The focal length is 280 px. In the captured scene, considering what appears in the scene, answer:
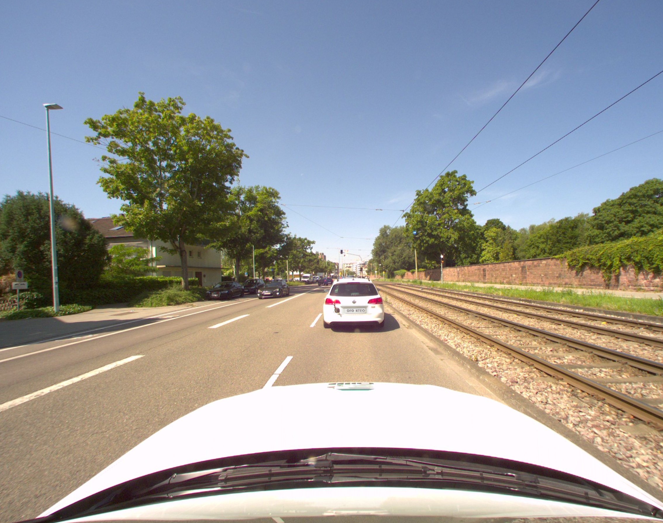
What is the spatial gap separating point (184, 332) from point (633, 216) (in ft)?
252

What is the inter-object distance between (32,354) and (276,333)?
535 cm

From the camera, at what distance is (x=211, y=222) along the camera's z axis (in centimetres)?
2375

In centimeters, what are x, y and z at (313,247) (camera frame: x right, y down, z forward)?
(-449, -352, 7630)

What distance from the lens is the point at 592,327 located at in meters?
6.69

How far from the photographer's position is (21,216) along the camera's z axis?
16.2 metres

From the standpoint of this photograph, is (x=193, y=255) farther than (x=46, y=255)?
Yes

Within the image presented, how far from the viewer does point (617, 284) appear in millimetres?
14293

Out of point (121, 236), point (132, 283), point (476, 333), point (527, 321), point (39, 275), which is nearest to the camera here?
point (476, 333)

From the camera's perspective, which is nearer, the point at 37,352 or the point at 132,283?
the point at 37,352

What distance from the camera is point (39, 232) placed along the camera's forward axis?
1616cm

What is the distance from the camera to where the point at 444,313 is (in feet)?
35.1

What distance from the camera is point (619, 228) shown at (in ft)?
165

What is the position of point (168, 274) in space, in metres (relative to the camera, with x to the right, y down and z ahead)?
(-18.57, 1.53, 33.70)

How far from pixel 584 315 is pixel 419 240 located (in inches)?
1364

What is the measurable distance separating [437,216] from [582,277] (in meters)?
30.7

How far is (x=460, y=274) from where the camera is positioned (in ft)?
119

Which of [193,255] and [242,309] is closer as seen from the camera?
[242,309]

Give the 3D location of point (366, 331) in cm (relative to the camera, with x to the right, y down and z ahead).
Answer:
(95, 187, 749)

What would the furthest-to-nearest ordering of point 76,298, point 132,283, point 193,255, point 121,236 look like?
point 193,255 → point 121,236 → point 132,283 → point 76,298

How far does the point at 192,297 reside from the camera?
22.3 m

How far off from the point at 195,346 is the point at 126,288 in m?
19.3

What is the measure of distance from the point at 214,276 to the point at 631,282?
42736 mm
